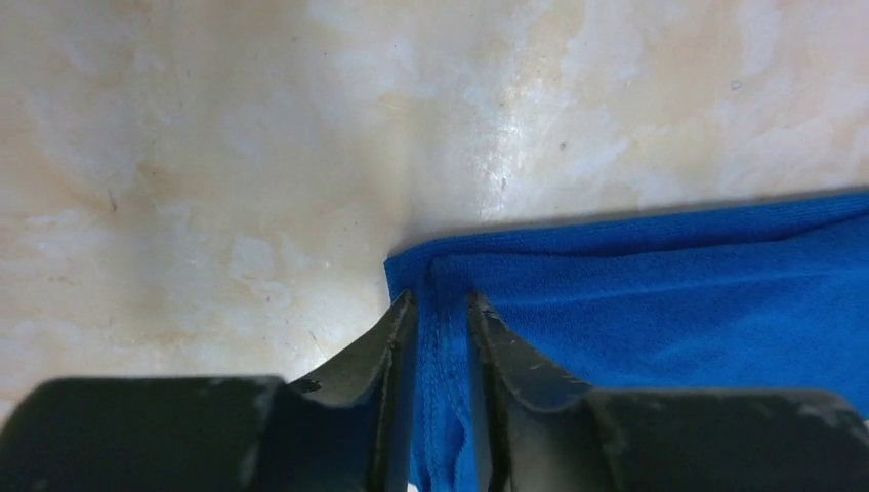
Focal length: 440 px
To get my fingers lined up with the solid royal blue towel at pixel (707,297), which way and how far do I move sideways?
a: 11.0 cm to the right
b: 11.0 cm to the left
a: 11.0 cm to the right
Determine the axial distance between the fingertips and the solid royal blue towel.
2.0 cm.
